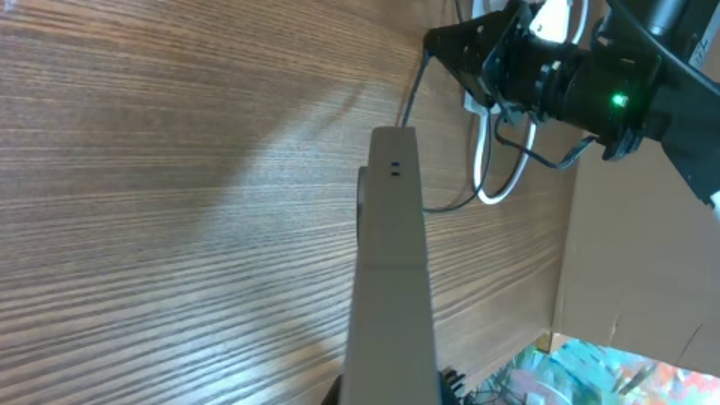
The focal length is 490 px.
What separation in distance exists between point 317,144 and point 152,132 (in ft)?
0.43

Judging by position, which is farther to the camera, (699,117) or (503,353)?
(503,353)

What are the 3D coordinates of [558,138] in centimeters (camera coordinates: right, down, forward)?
(32.1, -10.3, 77.1)

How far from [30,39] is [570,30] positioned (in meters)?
0.70

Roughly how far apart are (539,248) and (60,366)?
2.275ft

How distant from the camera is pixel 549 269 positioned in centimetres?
85.3

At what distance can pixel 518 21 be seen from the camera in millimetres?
372

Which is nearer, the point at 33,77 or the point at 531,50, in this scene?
the point at 33,77

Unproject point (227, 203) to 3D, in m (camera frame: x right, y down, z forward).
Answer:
(-0.088, 0.001, 0.333)

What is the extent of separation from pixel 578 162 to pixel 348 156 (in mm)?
612

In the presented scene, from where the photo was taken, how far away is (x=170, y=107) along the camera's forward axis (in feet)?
0.96

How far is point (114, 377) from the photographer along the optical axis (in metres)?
0.29

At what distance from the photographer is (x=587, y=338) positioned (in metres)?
0.88

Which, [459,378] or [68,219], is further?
[459,378]

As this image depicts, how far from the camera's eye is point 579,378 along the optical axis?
2303 mm

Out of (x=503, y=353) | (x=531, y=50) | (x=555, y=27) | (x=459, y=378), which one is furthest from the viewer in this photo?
(x=503, y=353)

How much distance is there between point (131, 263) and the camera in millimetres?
290

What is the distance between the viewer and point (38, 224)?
252 millimetres

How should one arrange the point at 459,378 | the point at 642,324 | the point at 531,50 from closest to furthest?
the point at 531,50 → the point at 459,378 → the point at 642,324

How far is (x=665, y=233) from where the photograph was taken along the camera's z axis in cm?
78.5

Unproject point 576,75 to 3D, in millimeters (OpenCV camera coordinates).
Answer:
(157, -92, 347)

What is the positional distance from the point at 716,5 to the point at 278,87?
291mm

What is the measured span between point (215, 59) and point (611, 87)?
264mm
